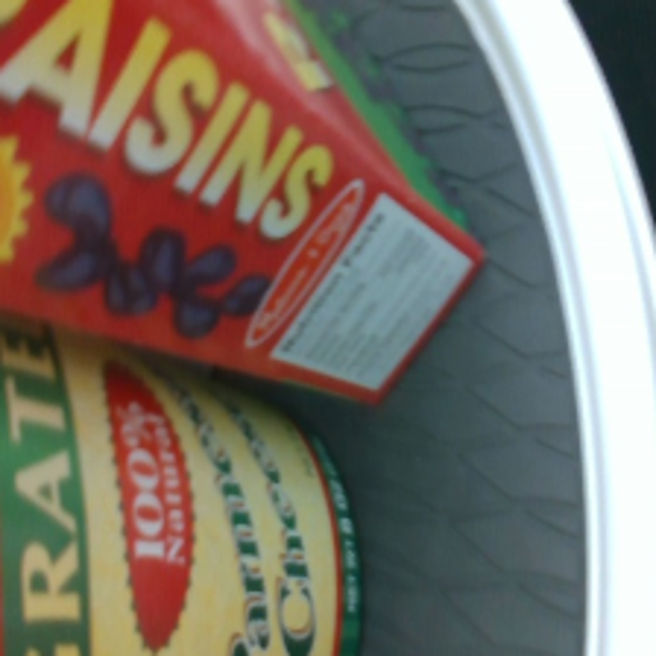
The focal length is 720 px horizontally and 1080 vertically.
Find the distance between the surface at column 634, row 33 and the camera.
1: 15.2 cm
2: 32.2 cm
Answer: 2
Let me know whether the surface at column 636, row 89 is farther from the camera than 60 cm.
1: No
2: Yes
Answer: 1
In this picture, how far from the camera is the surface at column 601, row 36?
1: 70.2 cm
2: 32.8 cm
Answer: 2
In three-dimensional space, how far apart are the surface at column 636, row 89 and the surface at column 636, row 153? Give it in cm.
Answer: 2.0 cm
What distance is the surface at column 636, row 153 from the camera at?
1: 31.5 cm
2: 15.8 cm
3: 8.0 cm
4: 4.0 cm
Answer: 1
